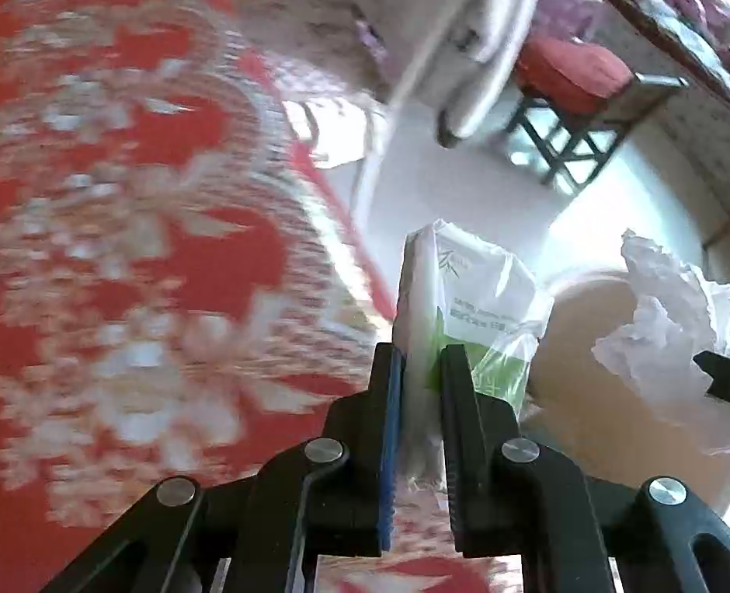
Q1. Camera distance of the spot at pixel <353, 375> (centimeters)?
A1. 23.4 centimeters.

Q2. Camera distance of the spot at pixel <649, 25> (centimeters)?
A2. 163.2 centimeters.

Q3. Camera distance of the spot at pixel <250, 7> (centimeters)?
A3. 79.5 centimeters.

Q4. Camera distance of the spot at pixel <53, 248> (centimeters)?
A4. 22.5 centimeters.

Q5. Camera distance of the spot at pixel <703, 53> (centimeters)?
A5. 154.8 centimeters.

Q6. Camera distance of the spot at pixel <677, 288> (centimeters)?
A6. 19.5 centimeters.

